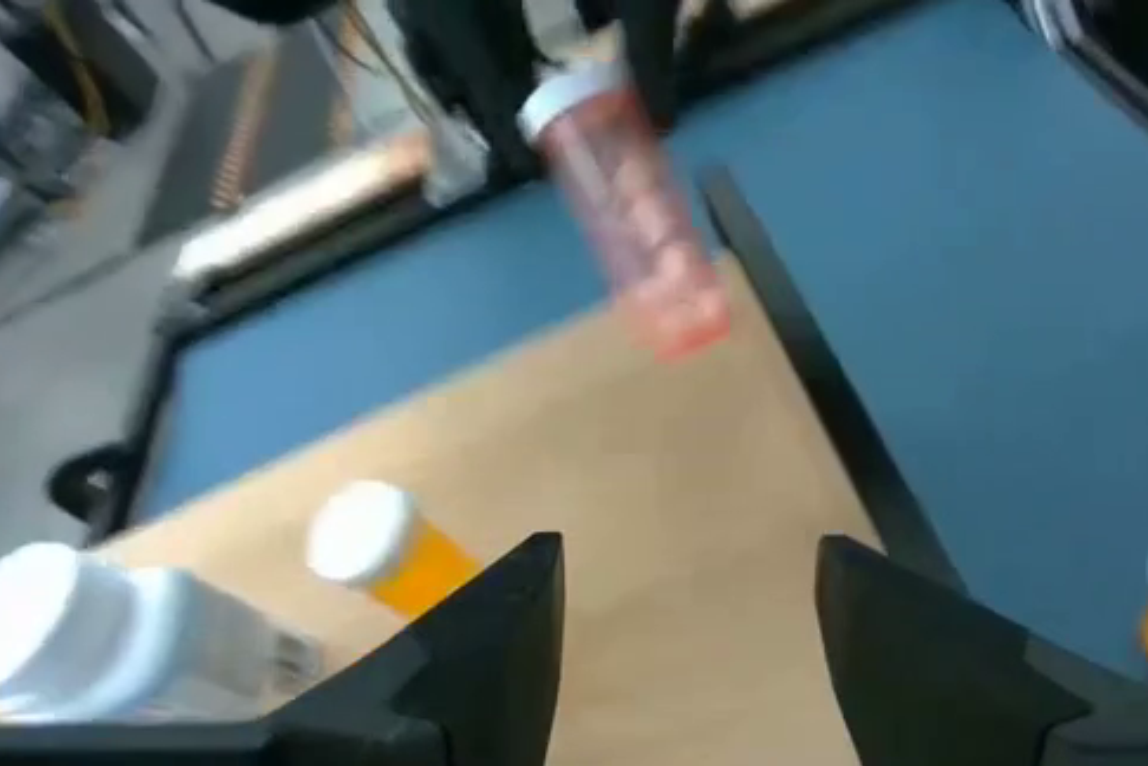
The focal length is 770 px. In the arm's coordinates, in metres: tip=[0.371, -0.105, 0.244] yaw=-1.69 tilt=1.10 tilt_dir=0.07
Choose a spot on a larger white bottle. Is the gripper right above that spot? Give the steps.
Larger white bottle: at (62, 637)
Spot straight below the gripper: (805, 755)
Offset right in the picture ≈ -0.157 m
Offset up in the picture ≈ 0.023 m
Picture right, in the arm's axes = (cos(yaw), sin(yaw)) = (cos(-1.69), sin(-1.69)) = (-0.119, -0.993)
Picture up, in the arm's axes = (-sin(yaw), cos(yaw)) = (0.993, -0.119)
Move = offset right · picture right + offset up · picture up = -0.157 · (-0.119, -0.993) + 0.023 · (0.993, -0.119) = (0.042, 0.153) m
New position = tip + move = (0.371, -0.105) + (0.042, 0.153) = (0.413, 0.048) m
Distance to move = √(0.042² + 0.153²) = 0.159 m
Lined up (within 0.02 m)? 0.159 ≥ 0.02, so no
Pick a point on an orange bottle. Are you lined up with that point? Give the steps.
Orange bottle: at (393, 549)
Spot straight below the gripper: (805, 755)
Offset right in the picture ≈ -0.080 m
Offset up in the picture ≈ 0.039 m
Picture right, in the arm's axes = (cos(yaw), sin(yaw)) = (cos(-1.69), sin(-1.69)) = (-0.119, -0.993)
Picture up, in the arm's axes = (-sin(yaw), cos(yaw)) = (0.993, -0.119)
Move = offset right · picture right + offset up · picture up = -0.080 · (-0.119, -0.993) + 0.039 · (0.993, -0.119) = (0.048, 0.075) m
New position = tip + move = (0.371, -0.105) + (0.048, 0.075) = (0.419, -0.030) m
Distance to move = √(0.048² + 0.075²) = 0.089 m
Lined up (within 0.02 m)? 0.089 ≥ 0.02, so no
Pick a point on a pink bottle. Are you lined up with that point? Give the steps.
Pink bottle: at (629, 199)
Spot straight below the gripper: (805, 755)
Offset right in the picture ≈ -0.005 m
Offset up in the picture ≈ 0.080 m
Picture right, in the arm's axes = (cos(yaw), sin(yaw)) = (cos(-1.69), sin(-1.69)) = (-0.119, -0.993)
Picture up, in the arm's axes = (-sin(yaw), cos(yaw)) = (0.993, -0.119)
Move = offset right · picture right + offset up · picture up = -0.005 · (-0.119, -0.993) + 0.080 · (0.993, -0.119) = (0.080, -0.005) m
New position = tip + move = (0.371, -0.105) + (0.080, -0.005) = (0.451, -0.110) m
Distance to move = √(0.080² + (-0.005)²) = 0.080 m
Lined up (within 0.02 m)? 0.080 ≥ 0.02, so no
